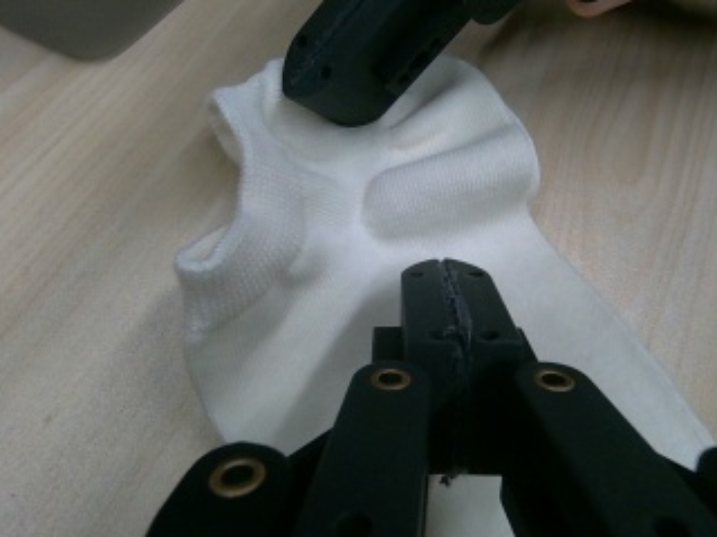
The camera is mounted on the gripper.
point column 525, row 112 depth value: 14.5 centimetres.
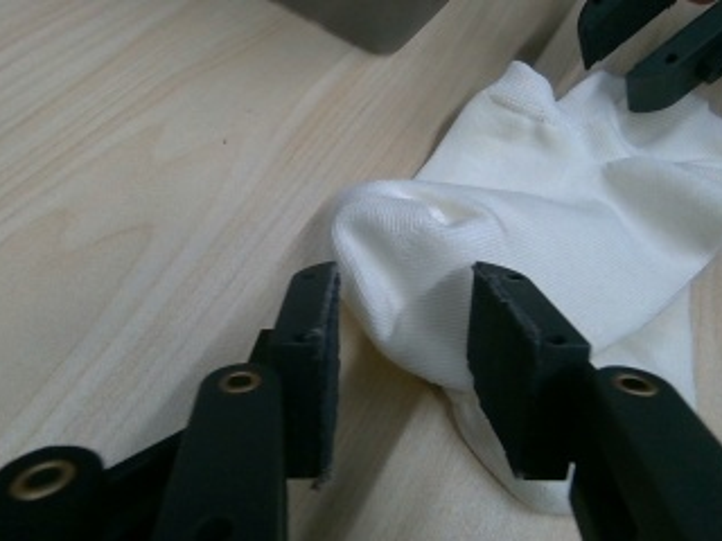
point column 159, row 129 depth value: 15.1 centimetres.
